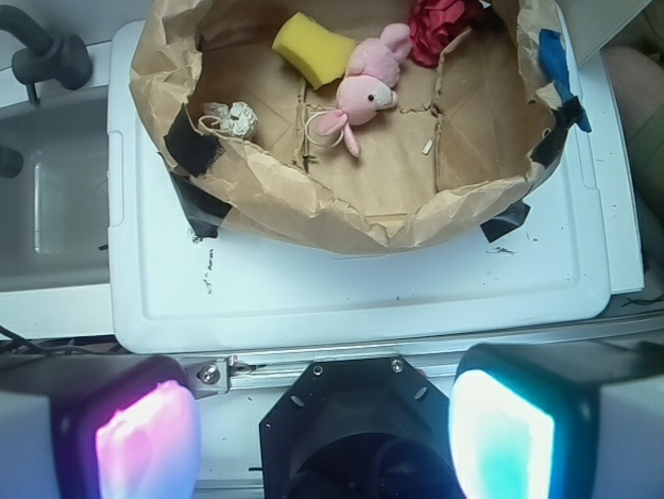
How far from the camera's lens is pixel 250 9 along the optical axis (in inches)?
10.79

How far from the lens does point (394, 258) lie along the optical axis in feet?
0.924

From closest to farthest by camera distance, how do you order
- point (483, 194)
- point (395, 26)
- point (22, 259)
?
point (483, 194) < point (395, 26) < point (22, 259)

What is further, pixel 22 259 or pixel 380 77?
pixel 22 259

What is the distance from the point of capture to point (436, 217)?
16.6 centimetres

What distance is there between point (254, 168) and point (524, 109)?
232 millimetres

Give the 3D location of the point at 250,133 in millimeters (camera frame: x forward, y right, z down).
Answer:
(253, -60, -85)

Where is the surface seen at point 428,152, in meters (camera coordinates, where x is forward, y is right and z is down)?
(0.286, 0.078, -0.078)

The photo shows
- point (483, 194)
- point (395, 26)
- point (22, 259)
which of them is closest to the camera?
point (483, 194)

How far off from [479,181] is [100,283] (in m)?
0.331

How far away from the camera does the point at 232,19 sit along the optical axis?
27.6 centimetres

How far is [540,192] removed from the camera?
0.289 meters

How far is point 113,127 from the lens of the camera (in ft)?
0.948

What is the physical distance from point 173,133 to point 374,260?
17.3cm

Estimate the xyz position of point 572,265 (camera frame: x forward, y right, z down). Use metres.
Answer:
(0.284, 0.195, 0.013)

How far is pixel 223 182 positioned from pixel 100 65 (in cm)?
25.6

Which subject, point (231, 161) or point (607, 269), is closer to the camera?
point (231, 161)

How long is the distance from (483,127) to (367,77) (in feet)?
0.351

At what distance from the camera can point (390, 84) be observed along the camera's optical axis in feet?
0.891

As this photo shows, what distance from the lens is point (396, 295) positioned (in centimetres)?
28.0

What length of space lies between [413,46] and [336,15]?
0.072 m

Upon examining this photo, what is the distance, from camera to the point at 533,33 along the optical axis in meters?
0.193

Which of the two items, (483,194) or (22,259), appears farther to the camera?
(22,259)
